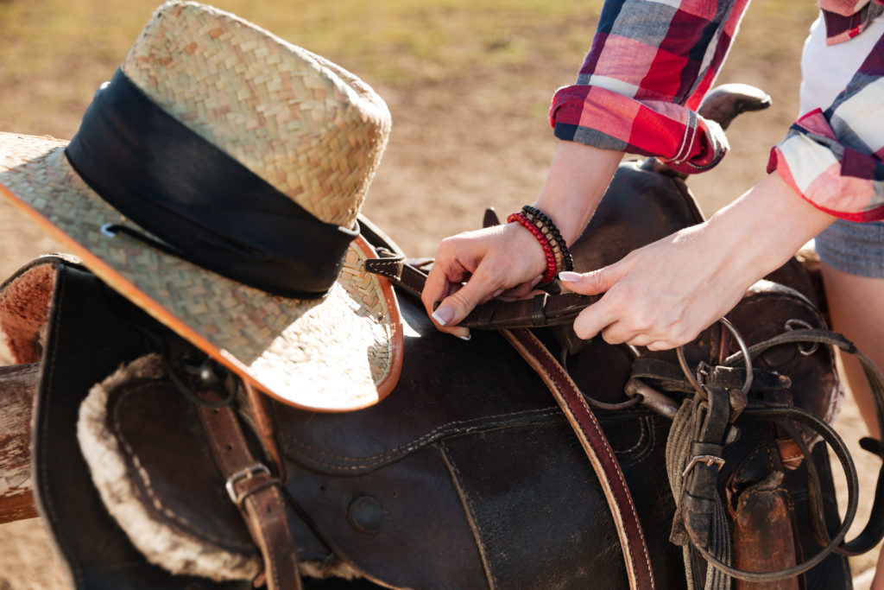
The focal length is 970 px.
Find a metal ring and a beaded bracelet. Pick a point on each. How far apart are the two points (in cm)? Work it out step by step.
Metal ring: at (744, 358), depth ≈ 76.7 cm
Beaded bracelet: at (542, 242), depth ≈ 80.7 cm
Difference in the image plane ≈ 18.1 cm
Depth difference = 80.7 − 76.7 = 4.0 cm
Total distance = √(difference in the image plane² + depth difference²) = √(18.1² + 4.0²) = 18.5 cm
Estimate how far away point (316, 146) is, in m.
0.617
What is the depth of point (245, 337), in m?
0.604
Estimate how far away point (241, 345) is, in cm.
59.8
